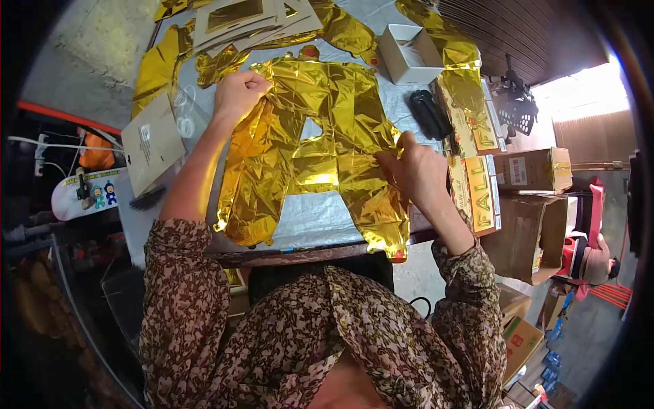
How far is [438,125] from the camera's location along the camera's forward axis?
1.212ft

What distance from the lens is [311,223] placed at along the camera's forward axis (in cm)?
37.4

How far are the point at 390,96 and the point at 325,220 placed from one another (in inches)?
11.17

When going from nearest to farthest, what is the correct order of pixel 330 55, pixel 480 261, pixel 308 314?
pixel 308 314
pixel 480 261
pixel 330 55

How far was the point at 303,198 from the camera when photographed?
374mm

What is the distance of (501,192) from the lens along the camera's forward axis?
1173mm

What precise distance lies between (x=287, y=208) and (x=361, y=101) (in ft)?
0.815

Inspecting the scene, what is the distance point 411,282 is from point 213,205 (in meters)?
1.225

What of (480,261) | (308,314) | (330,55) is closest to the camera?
(308,314)

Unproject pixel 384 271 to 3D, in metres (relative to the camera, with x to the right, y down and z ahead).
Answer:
(0.176, 0.193, 0.562)

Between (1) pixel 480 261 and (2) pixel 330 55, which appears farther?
(2) pixel 330 55

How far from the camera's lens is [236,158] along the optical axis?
0.363 metres

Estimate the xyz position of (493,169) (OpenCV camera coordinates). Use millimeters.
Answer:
(416, -83, 383)

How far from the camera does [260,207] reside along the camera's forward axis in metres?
0.367

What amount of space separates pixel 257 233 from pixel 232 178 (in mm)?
112

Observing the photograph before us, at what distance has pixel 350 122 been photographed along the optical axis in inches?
14.51

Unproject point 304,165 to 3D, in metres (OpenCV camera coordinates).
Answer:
(-0.033, -0.068, 0.373)

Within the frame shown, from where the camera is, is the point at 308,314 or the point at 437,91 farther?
the point at 437,91

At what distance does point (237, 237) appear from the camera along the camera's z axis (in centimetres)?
36.1

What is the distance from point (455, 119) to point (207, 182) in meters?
0.482

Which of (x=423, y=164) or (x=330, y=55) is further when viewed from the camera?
(x=330, y=55)

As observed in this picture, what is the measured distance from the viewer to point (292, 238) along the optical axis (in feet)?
1.208

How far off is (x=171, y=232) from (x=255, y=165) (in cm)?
19.4
